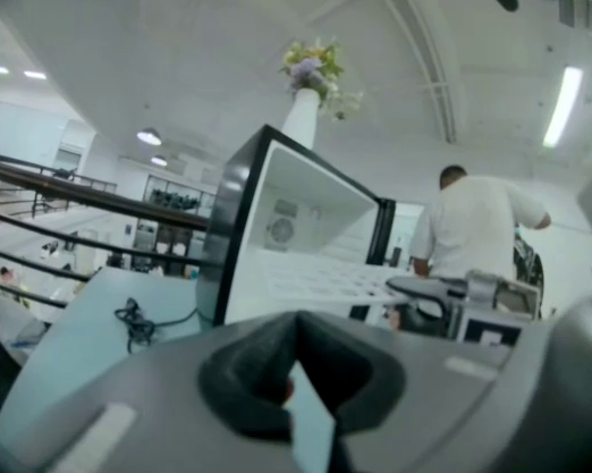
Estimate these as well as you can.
the fridge @ <293, 230> observed depth: 56 centimetres.
camera proximity pixel <310, 189> vs pixel <389, 127>: Pixel <310, 189>.
pixel <154, 123> camera depth: 293 centimetres.
more remote of pixel <412, 162> and pixel <231, 77>: Pixel <412, 162>.
pixel <298, 141> depth value: 39 centimetres.
the fridge @ <293, 230> distance from pixel <389, 127>: 356 centimetres.
pixel <361, 85> z distance from camera: 203 centimetres.
